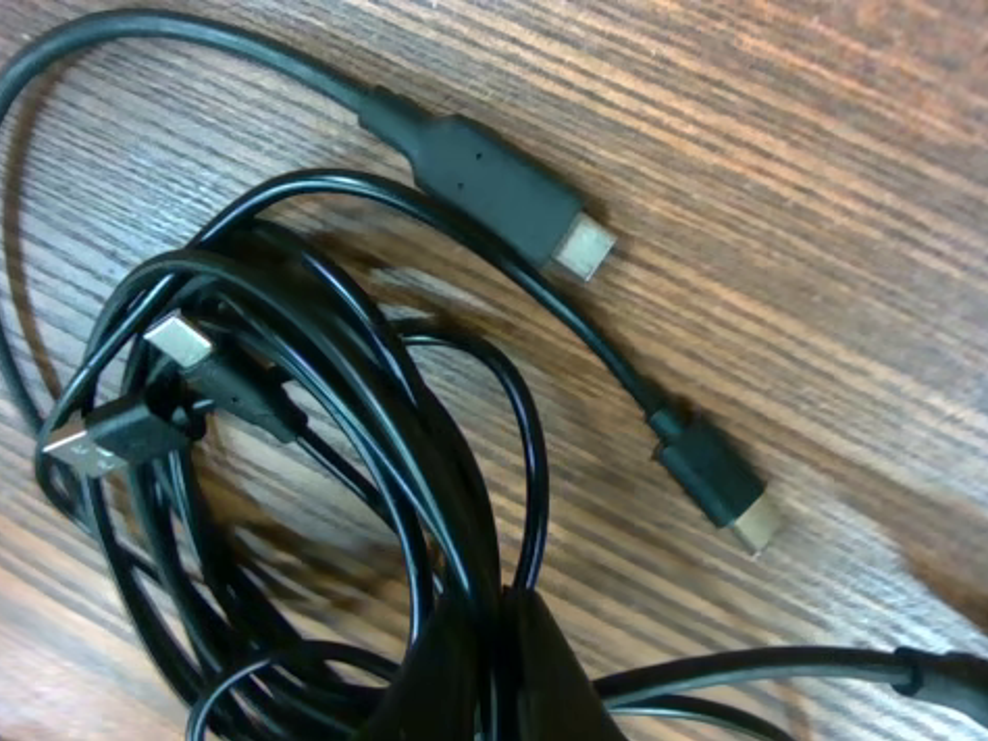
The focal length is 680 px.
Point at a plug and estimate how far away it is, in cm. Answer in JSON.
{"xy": [475, 173], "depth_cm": 9.7}
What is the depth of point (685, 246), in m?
0.097
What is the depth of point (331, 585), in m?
0.152
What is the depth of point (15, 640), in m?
0.210
